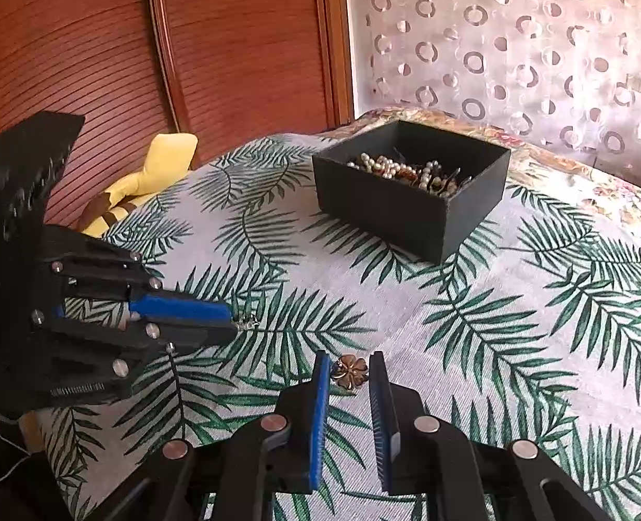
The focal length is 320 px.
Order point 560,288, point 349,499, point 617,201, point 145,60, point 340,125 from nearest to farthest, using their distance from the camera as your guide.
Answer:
1. point 349,499
2. point 560,288
3. point 145,60
4. point 617,201
5. point 340,125

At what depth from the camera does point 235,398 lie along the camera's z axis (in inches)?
6.57

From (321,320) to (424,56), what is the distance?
7.150ft

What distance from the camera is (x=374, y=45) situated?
1888 millimetres

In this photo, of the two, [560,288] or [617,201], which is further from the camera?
[617,201]

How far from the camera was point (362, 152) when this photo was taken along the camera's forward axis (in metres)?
0.299

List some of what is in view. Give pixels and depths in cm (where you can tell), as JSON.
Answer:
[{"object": "yellow plush toy", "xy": [143, 182], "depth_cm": 60.2}, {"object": "wooden wardrobe doors", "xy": [91, 37]}]

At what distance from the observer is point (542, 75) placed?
4.281 feet

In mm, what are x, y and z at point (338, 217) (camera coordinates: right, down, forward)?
(15, -38, 284)

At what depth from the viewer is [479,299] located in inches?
7.63

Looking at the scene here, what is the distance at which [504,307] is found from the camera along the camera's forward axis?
0.607 feet

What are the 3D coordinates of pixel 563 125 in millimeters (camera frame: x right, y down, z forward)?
(1430, -863, 1391)

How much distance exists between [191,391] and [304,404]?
0.122m

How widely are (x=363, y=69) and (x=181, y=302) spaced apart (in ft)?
7.927

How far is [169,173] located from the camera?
63.9cm

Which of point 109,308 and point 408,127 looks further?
point 408,127

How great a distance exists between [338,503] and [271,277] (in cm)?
16.4

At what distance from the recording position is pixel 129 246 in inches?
12.46
